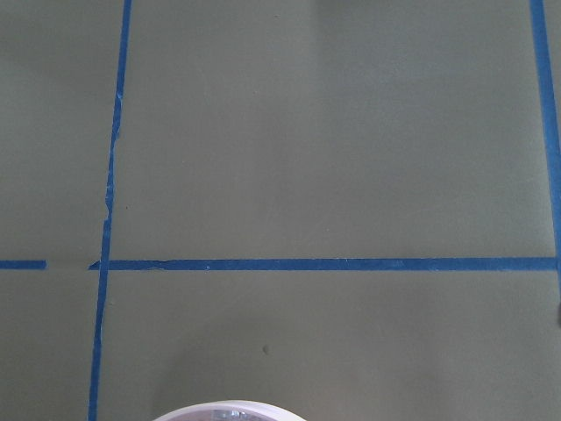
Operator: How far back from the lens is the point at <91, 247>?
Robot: ~0.414 metres
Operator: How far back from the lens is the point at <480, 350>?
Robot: ~0.307 metres
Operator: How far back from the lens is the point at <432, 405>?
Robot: ~0.310 metres
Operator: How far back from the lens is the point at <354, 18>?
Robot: ~0.378 metres
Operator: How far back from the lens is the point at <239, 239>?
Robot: ~0.373 metres
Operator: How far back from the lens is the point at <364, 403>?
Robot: ~0.323 metres
